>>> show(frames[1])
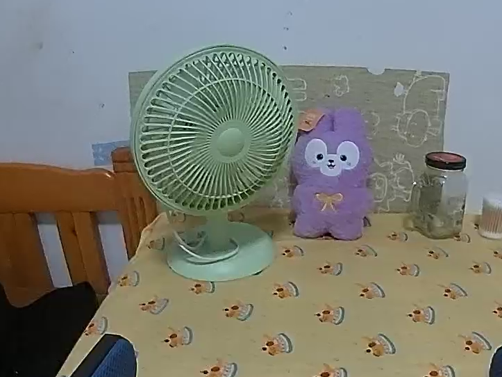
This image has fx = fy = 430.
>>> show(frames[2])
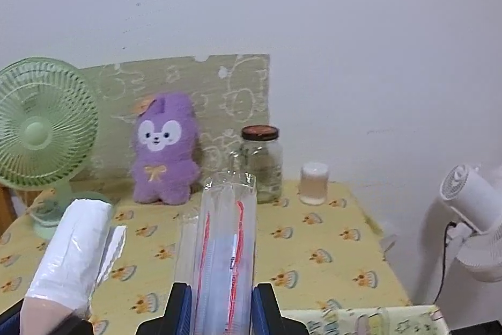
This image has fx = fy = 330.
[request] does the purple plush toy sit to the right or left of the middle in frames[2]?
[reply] Left.
